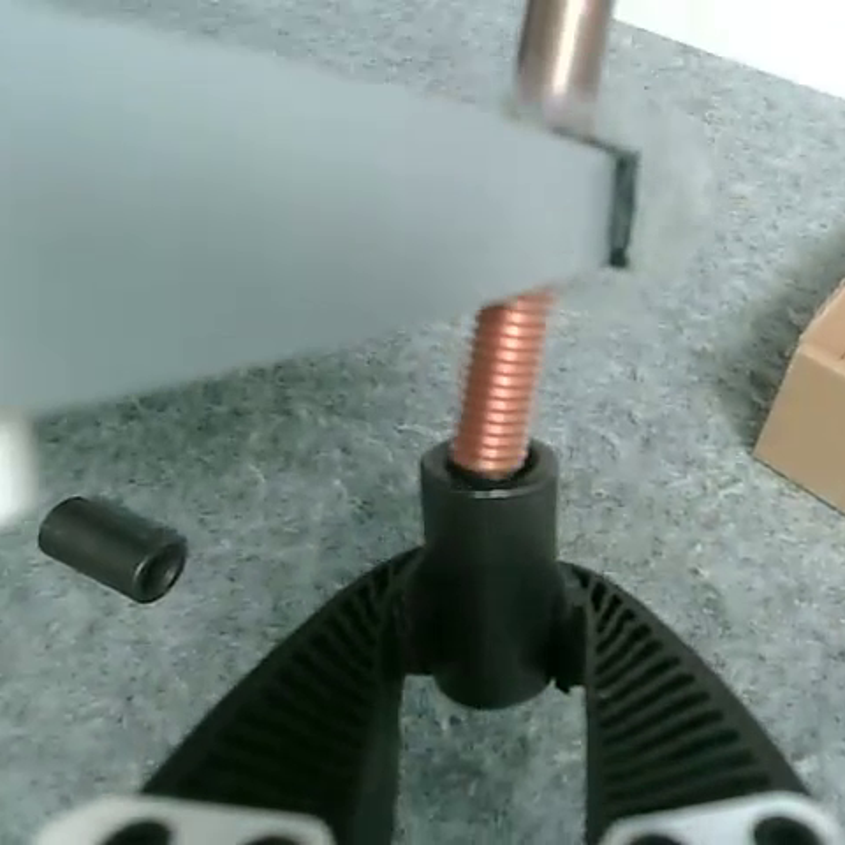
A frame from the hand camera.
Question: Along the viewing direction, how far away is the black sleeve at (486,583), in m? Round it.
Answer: approx. 0.10 meters

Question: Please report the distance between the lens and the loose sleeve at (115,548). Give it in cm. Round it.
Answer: approx. 20 centimeters

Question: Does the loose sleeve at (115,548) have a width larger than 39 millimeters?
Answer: no

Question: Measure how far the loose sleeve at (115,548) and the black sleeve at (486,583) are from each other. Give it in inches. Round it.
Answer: approx. 6 inches

